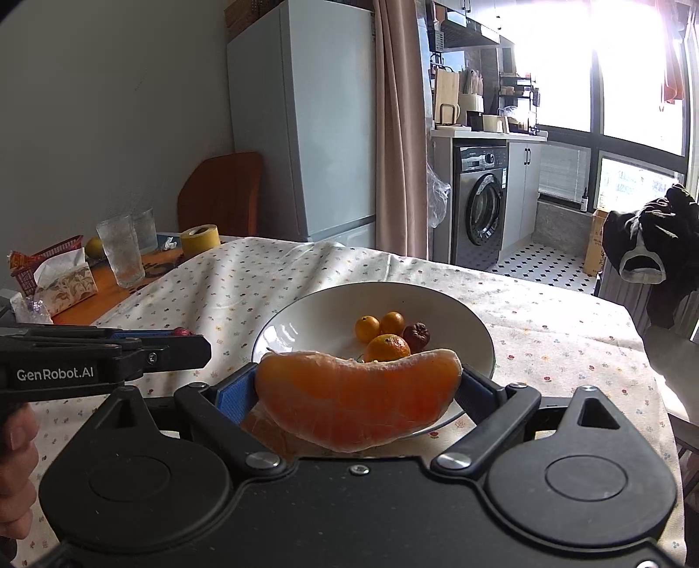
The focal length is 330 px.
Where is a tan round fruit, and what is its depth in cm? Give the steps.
Position in the image: (367, 326)
Edge pixels: (356, 336), (378, 319)
Size in pixels = sqrt((378 - 356)**2 + (336 - 319)**2) = 28 px
Physical size ~ 2.7 cm
Distance = focal length * physical size / size in pixels = 330 * 2.7 / 28 = 31.8 cm
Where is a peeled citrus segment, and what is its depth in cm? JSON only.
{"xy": [340, 405], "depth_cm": 11.0}
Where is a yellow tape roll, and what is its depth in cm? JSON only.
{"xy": [197, 239], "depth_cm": 55.6}
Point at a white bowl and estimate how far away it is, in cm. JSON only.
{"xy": [319, 322], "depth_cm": 33.4}
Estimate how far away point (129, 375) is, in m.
0.10
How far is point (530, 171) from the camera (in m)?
2.10
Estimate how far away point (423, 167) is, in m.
1.26
